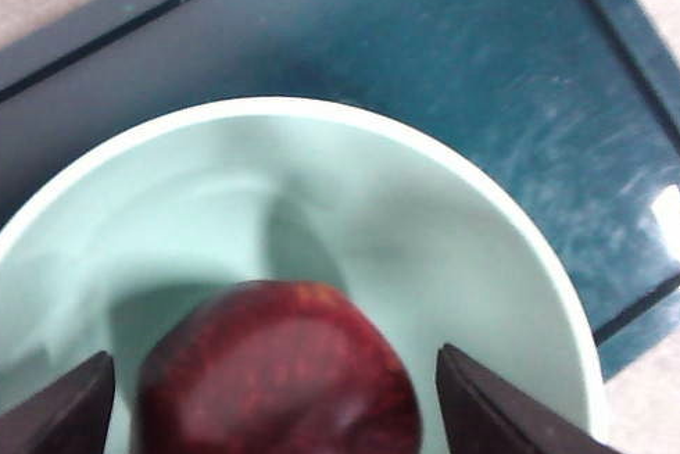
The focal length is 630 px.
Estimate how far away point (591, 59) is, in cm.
18.9
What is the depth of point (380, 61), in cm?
18.2
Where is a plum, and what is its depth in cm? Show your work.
Location: (281, 429)
Endpoints: (136, 413), (419, 413)
Apparent size = 419 - 136 = 283 px
Real size ≈ 5.2 cm
Depth = focal length · real size / apparent size = 630 · 5.2 / 283 = 11.6 cm
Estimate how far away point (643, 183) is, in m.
0.187
